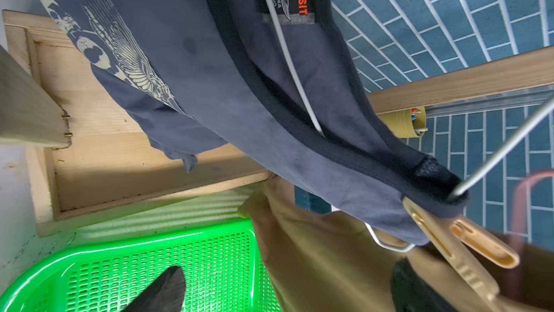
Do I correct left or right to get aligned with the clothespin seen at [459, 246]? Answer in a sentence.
In the photo, the clothespin seen at [459, 246] is found to the right of the gripper.
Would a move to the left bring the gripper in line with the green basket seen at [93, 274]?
Yes.
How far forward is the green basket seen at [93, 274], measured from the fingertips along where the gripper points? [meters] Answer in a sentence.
Measured along the approach axis, the fingertips are short of the green basket seen at [93, 274] by 0.141 meters.
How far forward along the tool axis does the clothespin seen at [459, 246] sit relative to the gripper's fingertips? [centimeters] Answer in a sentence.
Measured along the approach axis, the fingertips are short of the clothespin seen at [459, 246] by 2.4 centimeters.
